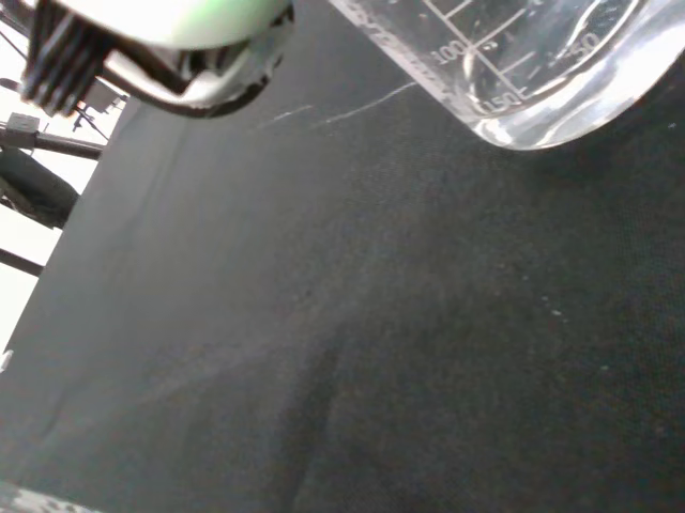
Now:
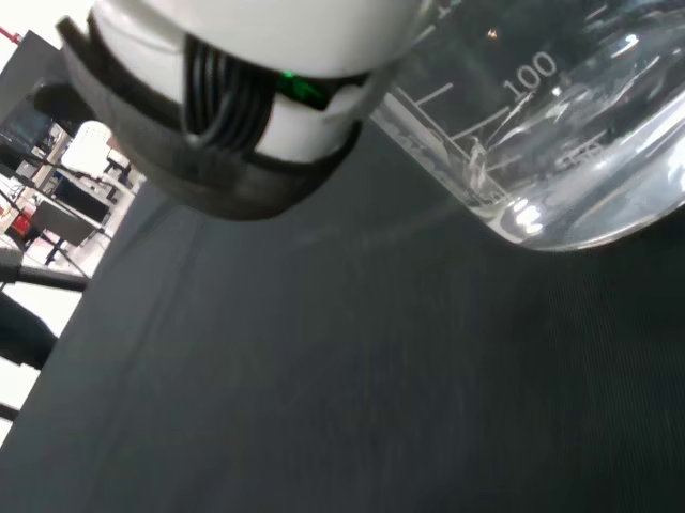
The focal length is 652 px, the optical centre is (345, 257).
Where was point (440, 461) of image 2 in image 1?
[356, 307]
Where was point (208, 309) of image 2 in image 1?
[200, 179]
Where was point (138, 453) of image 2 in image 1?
[139, 303]
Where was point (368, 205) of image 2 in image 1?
[336, 85]
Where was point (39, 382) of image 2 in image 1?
[60, 242]
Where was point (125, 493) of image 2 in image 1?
[128, 335]
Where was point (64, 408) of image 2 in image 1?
[81, 266]
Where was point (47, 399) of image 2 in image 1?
[67, 257]
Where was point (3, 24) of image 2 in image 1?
out of view
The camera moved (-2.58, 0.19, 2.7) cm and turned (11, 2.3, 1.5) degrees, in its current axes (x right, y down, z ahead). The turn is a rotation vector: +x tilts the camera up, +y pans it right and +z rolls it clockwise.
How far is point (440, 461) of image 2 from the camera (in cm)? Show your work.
Match in image 1: (356, 307)
Lens distortion: small
Corrected for the turn = (356, 307) rotated by (-11, -2.3, -1.5) degrees = (333, 436)
Disparity in x = 333 - 440 = -107 px
Pixels from centre = 333 - 345 = -12 px
Depth = (focal length * move right - pixels from centre * move ahead) / disparity = (652 * (-2.58) - (-12) * 2.7) / (-107) = (-1682.16 - (-32.4)) / (-107) = -1649.76 / (-107) = 15.4 cm
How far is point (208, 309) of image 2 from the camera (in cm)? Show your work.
Match in image 1: (200, 179)
Lens distortion: small
Corrected for the turn = (200, 179) rotated by (-11, -2.3, -1.5) degrees = (172, 309)
Disparity in x = 172 - 208 = -36 px
Pixels from centre = 172 - 345 = -173 px
Depth = (focal length * move right - pixels from centre * move ahead) / disparity = (652 * (-2.58) - (-173) * 2.7) / (-36) = (-1682.16 - (-467.1)) / (-36) = -1215.06 / (-36) = 33.8 cm
